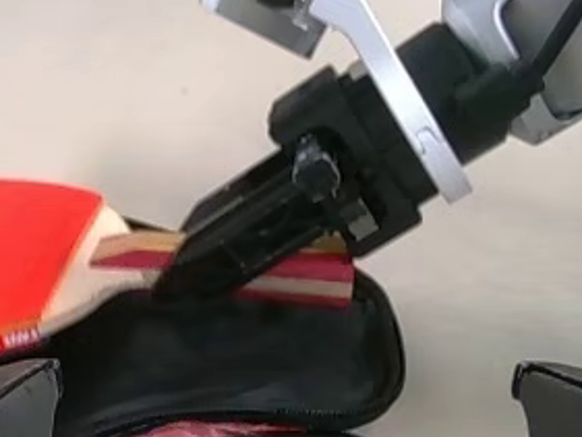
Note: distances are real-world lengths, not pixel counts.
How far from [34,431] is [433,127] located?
186 mm

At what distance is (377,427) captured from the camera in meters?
0.282

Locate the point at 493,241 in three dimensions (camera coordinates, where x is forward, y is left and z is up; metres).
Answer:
(0.378, -0.091, -0.011)

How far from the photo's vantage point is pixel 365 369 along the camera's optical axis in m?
0.301

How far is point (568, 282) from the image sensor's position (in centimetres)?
35.6

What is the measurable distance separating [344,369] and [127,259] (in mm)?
89

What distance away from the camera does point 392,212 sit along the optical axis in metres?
0.271

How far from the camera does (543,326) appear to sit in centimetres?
33.1

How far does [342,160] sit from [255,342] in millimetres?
84

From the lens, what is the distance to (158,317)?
312 millimetres

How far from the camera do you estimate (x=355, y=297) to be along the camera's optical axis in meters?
0.330

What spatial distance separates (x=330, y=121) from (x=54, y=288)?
0.114 metres

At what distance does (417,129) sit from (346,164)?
25 millimetres

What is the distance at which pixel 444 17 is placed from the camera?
0.898ft

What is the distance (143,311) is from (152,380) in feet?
0.108

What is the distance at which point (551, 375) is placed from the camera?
10.1 cm

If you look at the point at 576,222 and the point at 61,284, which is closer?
the point at 61,284

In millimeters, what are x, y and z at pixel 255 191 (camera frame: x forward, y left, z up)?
(277, 12, 8)

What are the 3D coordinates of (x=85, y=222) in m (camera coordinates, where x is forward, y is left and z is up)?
(0.328, 0.083, -0.002)
